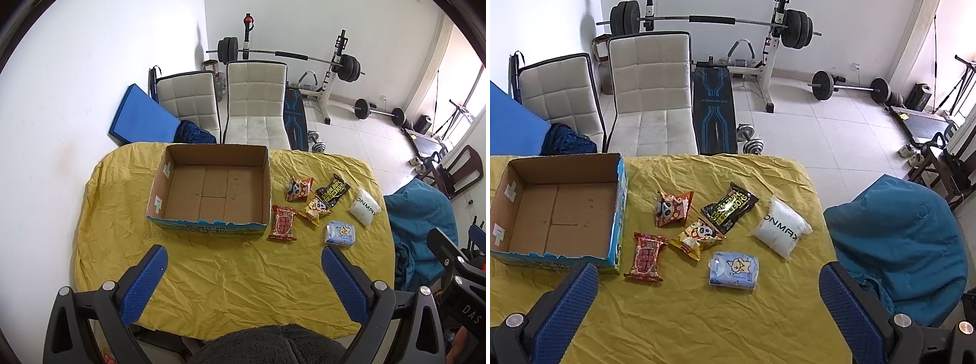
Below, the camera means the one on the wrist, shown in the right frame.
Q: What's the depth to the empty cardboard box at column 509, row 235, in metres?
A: 0.520 m
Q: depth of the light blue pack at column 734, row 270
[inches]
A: 20.3 in
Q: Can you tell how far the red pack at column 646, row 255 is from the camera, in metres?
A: 0.531 m
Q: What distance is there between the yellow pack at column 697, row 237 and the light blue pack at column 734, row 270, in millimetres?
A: 110 mm
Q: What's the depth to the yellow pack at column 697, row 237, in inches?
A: 22.2 in
